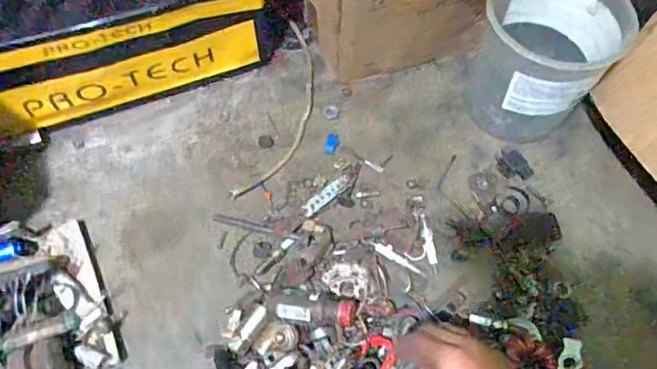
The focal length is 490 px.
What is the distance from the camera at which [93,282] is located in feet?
1.87

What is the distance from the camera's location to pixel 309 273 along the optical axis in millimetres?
579

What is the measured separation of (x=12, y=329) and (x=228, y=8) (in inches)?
18.22

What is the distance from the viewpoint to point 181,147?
2.244 feet

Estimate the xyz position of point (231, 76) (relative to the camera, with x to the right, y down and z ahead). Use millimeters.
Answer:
(-148, -165, 744)

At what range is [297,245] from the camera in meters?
0.60

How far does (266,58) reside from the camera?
0.75 metres

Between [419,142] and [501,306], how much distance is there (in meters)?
0.25

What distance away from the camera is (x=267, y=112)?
0.71m

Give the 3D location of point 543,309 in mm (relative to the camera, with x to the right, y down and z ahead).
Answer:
(242, 141, 550)

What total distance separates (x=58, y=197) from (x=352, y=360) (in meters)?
0.42

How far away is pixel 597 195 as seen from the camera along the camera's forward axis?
0.62m

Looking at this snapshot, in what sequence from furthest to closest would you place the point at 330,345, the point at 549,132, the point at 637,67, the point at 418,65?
the point at 418,65, the point at 549,132, the point at 637,67, the point at 330,345

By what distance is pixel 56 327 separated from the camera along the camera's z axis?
20.72 inches

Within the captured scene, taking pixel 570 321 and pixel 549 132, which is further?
pixel 549 132

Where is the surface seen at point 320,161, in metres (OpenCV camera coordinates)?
(-0.011, -0.031, 0.664)

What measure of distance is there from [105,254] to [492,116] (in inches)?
21.50

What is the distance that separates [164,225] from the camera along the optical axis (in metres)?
0.63

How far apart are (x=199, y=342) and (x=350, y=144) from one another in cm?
32.1

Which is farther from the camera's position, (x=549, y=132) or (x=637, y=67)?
(x=549, y=132)

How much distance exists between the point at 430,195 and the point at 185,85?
1.269ft

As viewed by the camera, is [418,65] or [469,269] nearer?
[469,269]

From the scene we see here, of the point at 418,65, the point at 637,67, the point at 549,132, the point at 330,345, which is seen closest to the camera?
the point at 330,345
